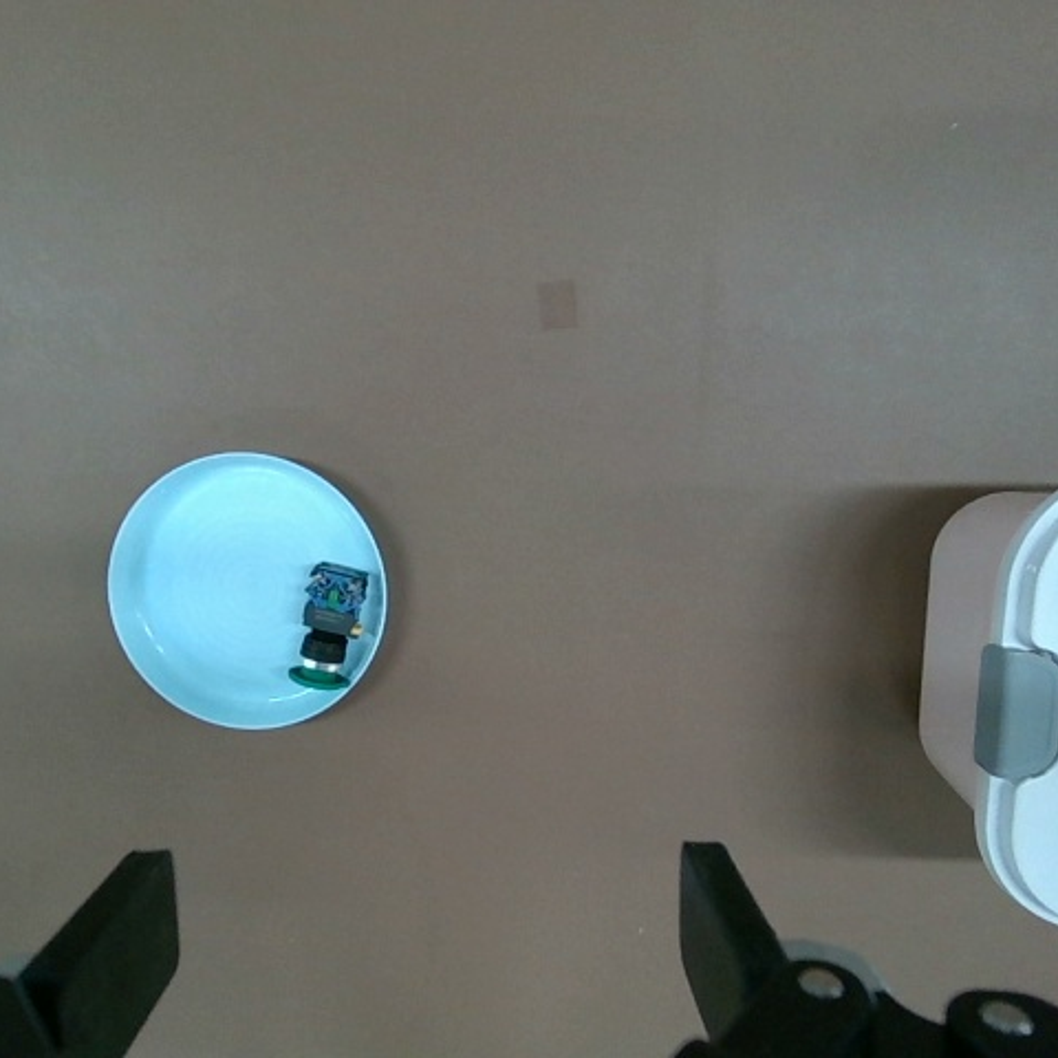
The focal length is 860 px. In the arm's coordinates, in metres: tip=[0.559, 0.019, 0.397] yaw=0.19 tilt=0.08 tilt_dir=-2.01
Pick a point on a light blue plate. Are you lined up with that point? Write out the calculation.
Light blue plate: pixel (219, 549)
Going straight down, the gripper lands at: (500, 540)
Offset right in the image ≈ -0.187 m
Offset up in the image ≈ -0.003 m
Image right, in the arm's axes = (cos(yaw), sin(yaw)) = (cos(0.19), sin(0.19)) = (0.982, 0.189)
Image up, in the arm's axes = (-sin(yaw), cos(yaw)) = (-0.189, 0.982)
Move = offset right × image right + offset up × image up = -0.187 × (0.982, 0.189) + (-0.003) × (-0.189, 0.982) = (-0.183, -0.038) m
New position = tip + move = (0.559, 0.019) + (-0.183, -0.038) = (0.376, -0.019) m
Distance to move = √((-0.183)² + (-0.038)²) = 0.187 m
Lined up (within 0.02 m)? 0.187 ≥ 0.02, so no
